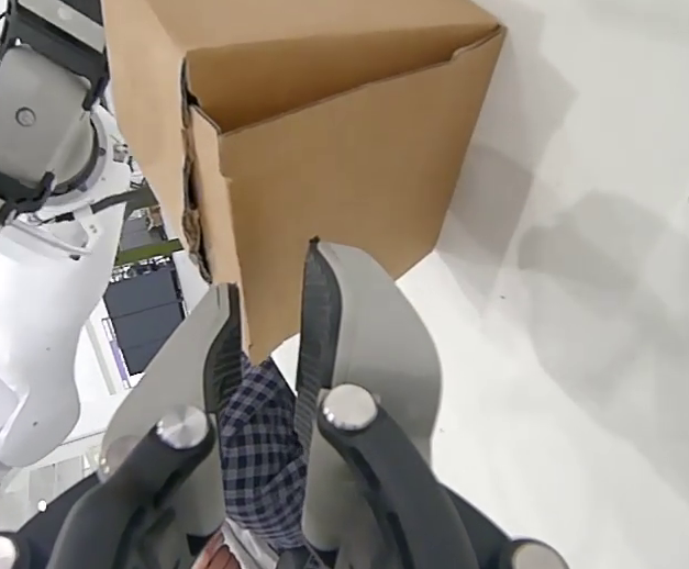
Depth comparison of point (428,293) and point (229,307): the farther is point (428,293).
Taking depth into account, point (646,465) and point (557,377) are 3 cm apart.
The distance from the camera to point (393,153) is 13 cm.
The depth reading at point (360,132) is 12 cm.
